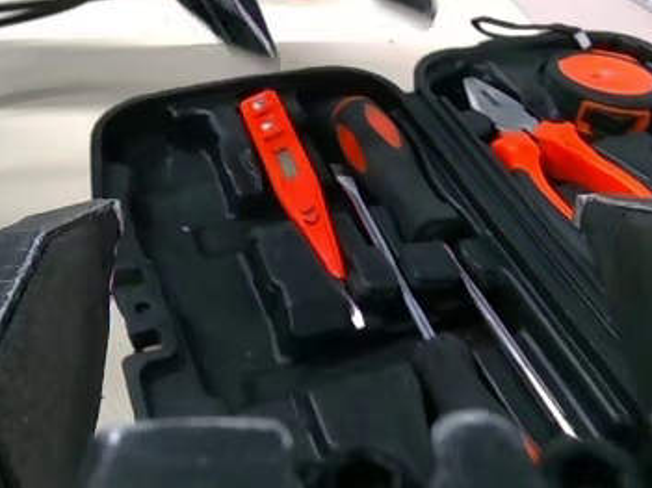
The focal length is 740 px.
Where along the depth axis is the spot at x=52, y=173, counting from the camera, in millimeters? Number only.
314
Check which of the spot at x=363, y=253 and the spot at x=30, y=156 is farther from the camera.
spot at x=30, y=156
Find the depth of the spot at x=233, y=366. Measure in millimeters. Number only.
233
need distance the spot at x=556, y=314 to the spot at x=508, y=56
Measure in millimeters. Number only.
172
